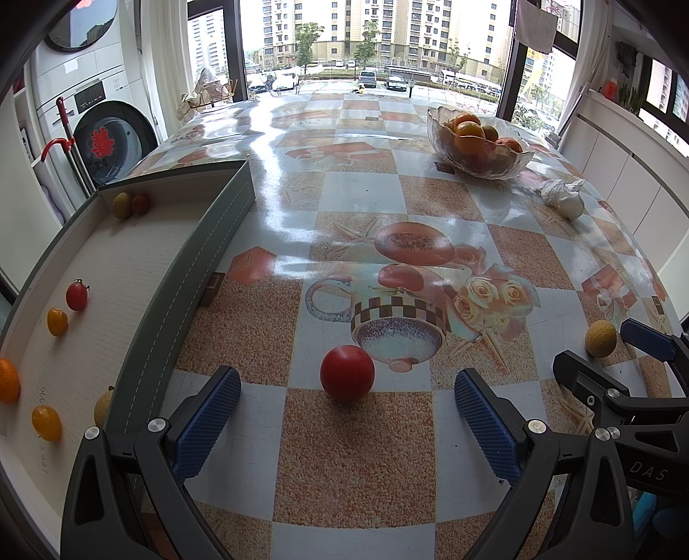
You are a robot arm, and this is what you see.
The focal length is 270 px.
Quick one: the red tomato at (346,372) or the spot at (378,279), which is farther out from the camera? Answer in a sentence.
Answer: For the spot at (378,279) versus the red tomato at (346,372), the deeper object is the spot at (378,279).
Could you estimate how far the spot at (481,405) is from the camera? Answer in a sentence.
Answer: The depth of the spot at (481,405) is 8.3cm.
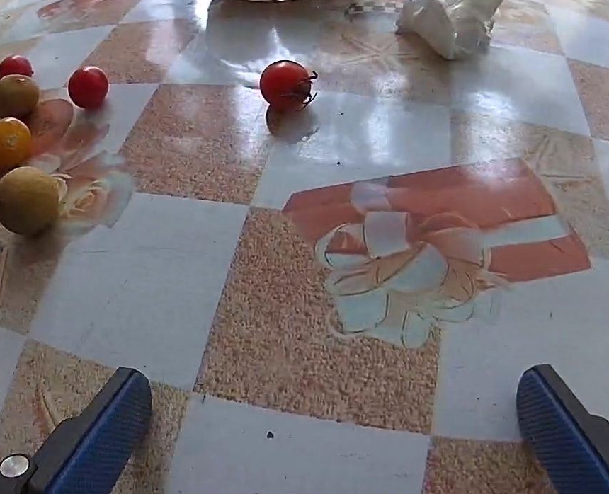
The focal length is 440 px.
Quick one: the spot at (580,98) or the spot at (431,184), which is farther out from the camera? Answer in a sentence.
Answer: For the spot at (431,184) versus the spot at (580,98), the deeper object is the spot at (580,98).
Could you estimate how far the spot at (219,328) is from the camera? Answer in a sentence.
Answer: The depth of the spot at (219,328) is 12.5cm.
